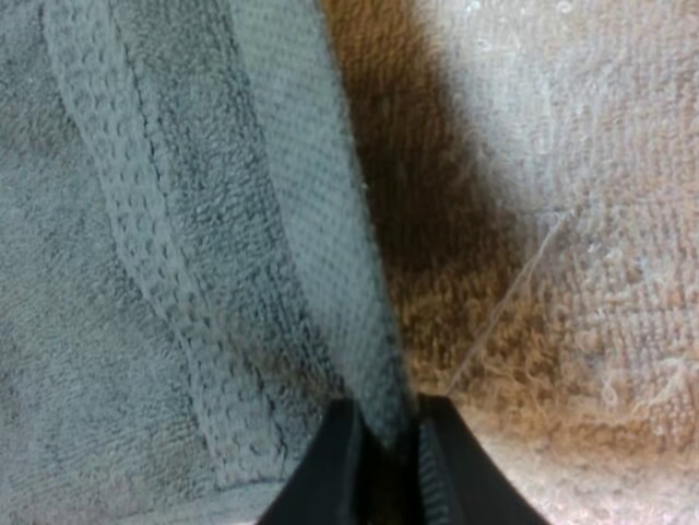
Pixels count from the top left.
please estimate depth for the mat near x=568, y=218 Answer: It's roughly 15.7 cm from the lens.
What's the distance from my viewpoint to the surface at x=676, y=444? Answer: The camera is 15.8 cm from the surface at x=676, y=444.
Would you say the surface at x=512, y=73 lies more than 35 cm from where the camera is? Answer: nope
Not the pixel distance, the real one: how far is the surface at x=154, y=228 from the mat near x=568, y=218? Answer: 9.7 cm or so.
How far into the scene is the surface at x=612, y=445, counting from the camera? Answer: About 16.3 cm from the camera.
